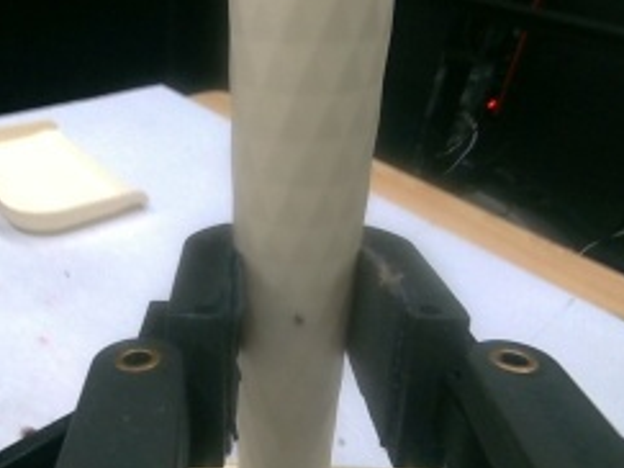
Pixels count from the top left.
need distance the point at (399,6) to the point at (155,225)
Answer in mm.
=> 1287 millimetres
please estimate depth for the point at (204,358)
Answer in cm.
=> 7.5 centimetres
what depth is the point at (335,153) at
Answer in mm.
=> 82 millimetres
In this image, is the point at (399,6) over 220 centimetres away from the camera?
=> no
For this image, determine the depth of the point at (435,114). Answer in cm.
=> 193.8 centimetres
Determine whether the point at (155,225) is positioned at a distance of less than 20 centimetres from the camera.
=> no
